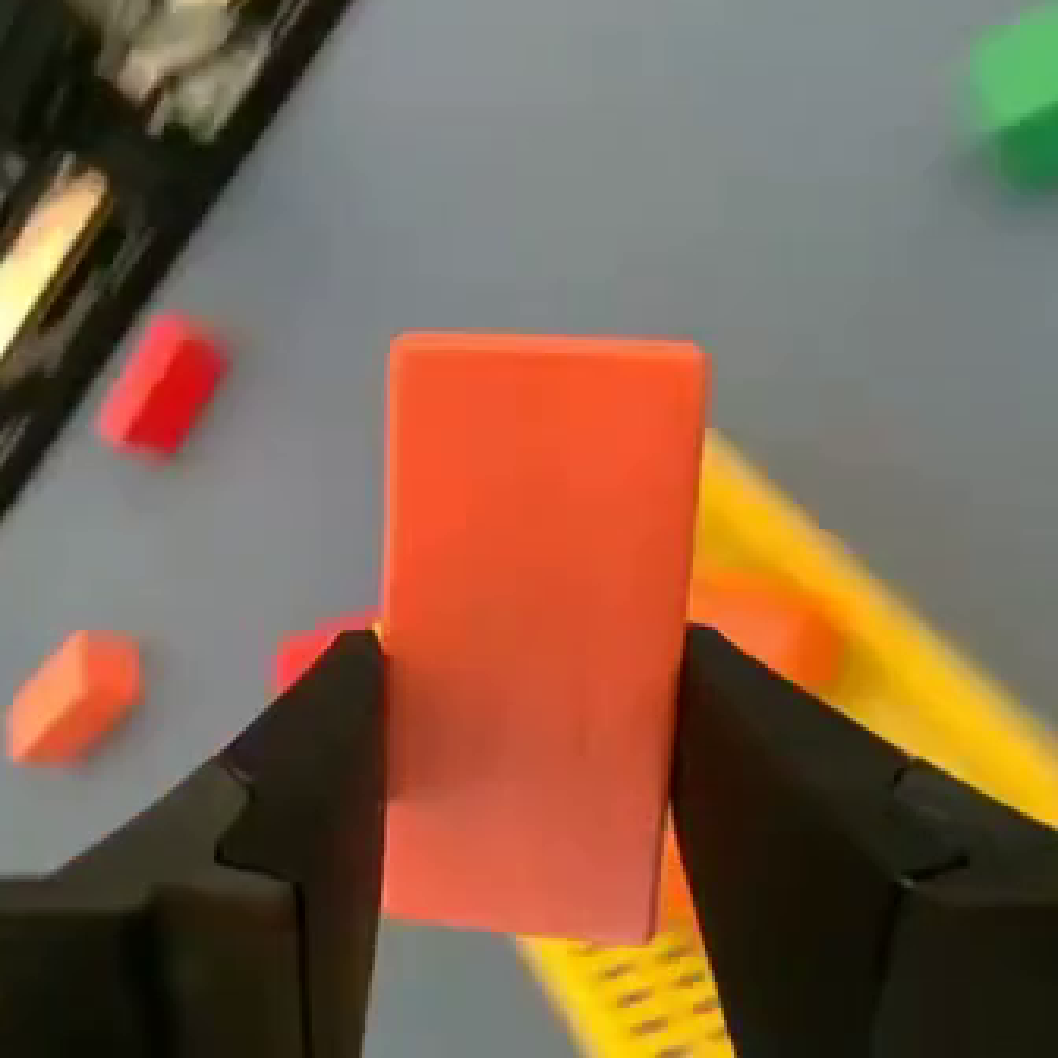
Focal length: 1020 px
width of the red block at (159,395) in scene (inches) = 1.5
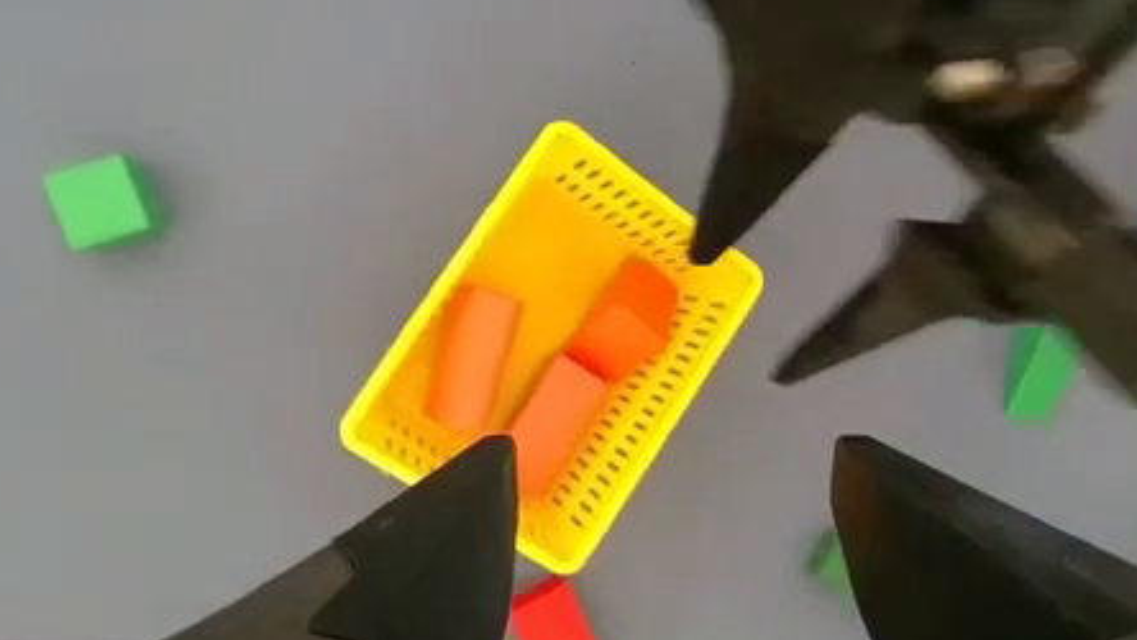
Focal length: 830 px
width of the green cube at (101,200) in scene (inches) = 1.4
